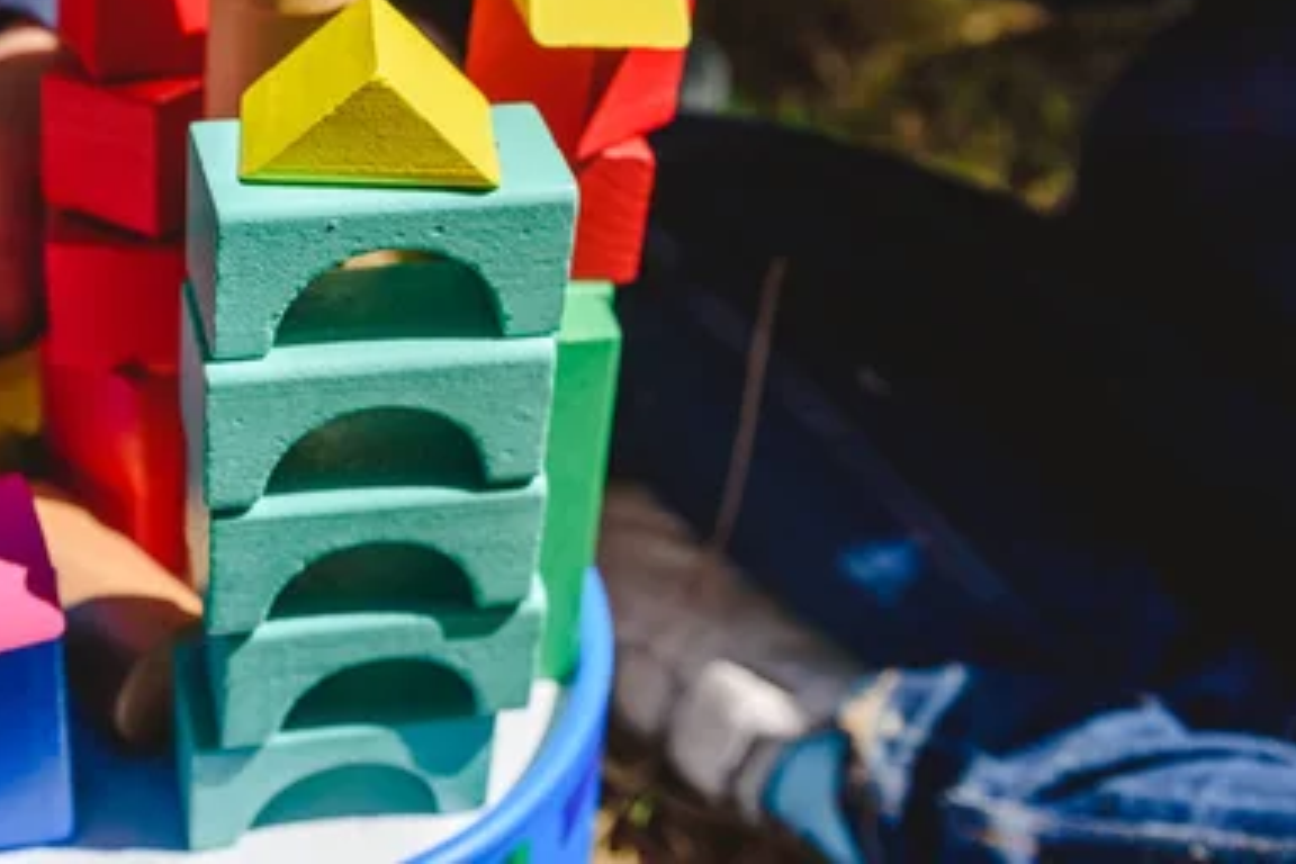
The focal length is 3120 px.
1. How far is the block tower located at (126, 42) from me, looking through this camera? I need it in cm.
Approx. 55.0 cm.
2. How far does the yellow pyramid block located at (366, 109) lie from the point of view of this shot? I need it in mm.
Approx. 476 mm.
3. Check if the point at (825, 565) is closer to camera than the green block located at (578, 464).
Nope.
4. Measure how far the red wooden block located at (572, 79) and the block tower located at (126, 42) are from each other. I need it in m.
Approx. 0.081 m.
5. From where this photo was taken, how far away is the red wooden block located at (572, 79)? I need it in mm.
Approx. 526 mm.
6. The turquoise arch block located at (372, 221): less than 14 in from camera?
Nope.
